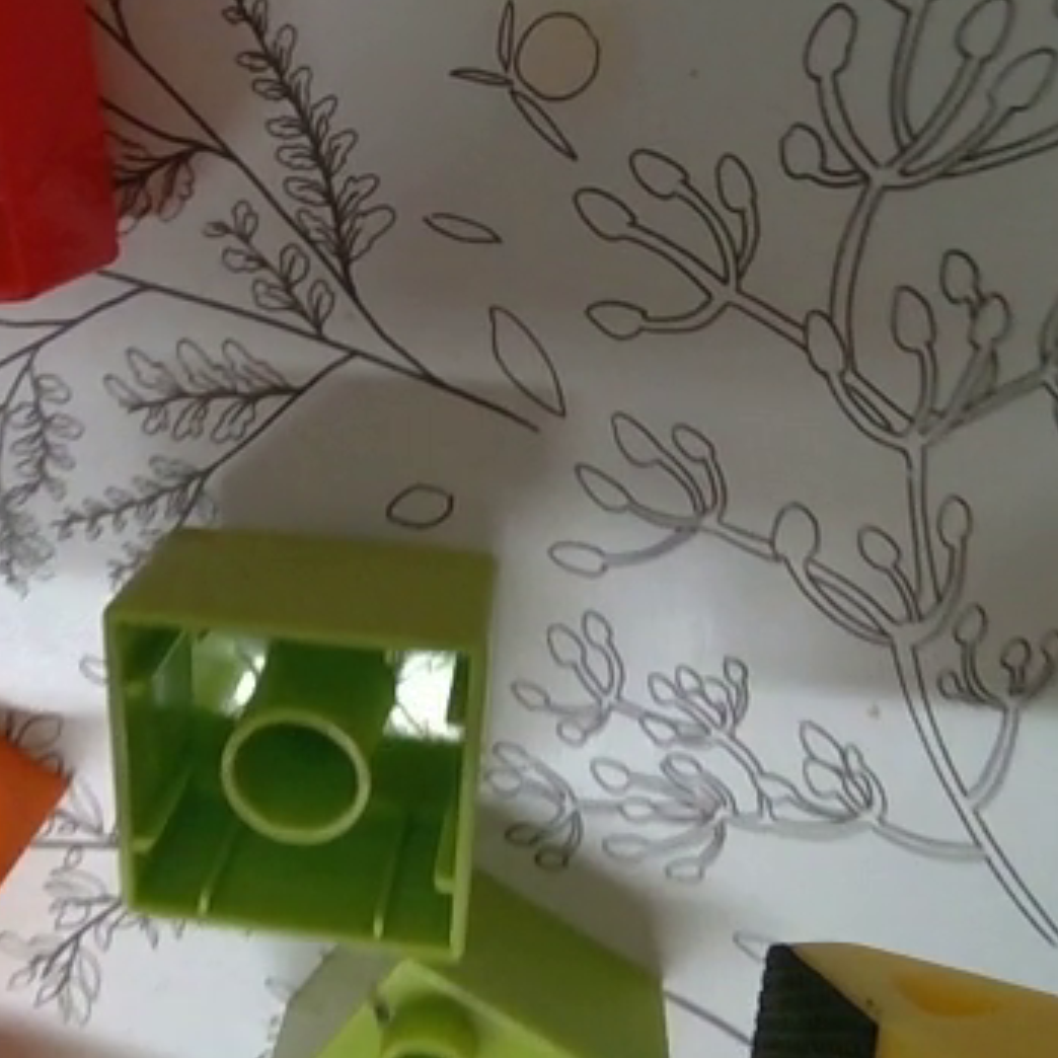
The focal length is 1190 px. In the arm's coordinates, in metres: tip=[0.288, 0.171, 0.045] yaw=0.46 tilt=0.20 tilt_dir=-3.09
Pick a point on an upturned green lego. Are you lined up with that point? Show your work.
Upturned green lego: at (290, 770)
Spot straight below the gripper: (396, 896)
Error right in the image ~ -0.009 m
Error up in the image ~ 0.010 m
Image right, in the arm's axes = (cos(yaw), sin(yaw)) = (cos(0.46), sin(0.46)) = (0.896, 0.444)
Image up, in the arm's axes = (-sin(yaw), cos(yaw)) = (-0.444, 0.896)
Move = error right * image right + error up * image up = -0.009 * (0.896, 0.444) + 0.010 * (-0.444, 0.896) = (-0.013, 0.005) m
Goal = tip + move = (0.288, 0.171) + (-0.013, 0.005) = (0.275, 0.176) m
Distance to move = sqrt((-0.013)**2 + 0.005**2) = 0.014 m
Lined up (within 0.02 m)? 0.014 < 0.02, so yes
